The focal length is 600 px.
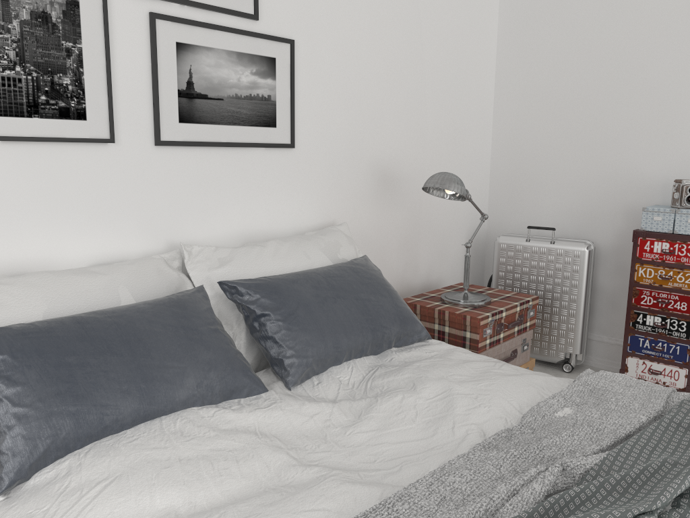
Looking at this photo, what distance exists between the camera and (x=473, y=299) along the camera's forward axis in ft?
10.3

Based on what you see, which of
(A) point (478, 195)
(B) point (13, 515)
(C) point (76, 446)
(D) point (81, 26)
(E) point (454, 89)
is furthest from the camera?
(A) point (478, 195)

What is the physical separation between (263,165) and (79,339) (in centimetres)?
129

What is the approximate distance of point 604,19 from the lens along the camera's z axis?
3.58 meters

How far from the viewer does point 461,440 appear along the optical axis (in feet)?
5.62

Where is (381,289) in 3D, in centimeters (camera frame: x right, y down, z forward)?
(15, 13, 251)

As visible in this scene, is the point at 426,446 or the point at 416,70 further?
the point at 416,70

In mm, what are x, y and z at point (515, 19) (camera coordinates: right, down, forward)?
(1129, -1583, 3949)

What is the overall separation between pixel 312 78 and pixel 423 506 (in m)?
2.11

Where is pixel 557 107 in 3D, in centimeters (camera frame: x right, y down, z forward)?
(136, -97, 383)

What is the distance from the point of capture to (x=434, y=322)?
3.11 metres

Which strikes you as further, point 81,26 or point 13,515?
point 81,26

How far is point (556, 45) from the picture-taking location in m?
3.79

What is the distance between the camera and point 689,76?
10.9ft

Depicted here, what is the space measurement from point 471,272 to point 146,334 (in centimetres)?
285

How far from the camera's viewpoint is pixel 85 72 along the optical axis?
81.5 inches

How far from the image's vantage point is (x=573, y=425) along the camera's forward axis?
1741mm

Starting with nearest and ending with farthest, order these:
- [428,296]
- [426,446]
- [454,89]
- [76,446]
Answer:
[76,446]
[426,446]
[428,296]
[454,89]

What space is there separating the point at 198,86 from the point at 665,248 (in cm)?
256

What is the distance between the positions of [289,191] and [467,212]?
1.63 m

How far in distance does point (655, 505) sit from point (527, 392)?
706 millimetres

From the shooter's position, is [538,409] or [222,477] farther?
[538,409]

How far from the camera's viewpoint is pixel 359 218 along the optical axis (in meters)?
3.24
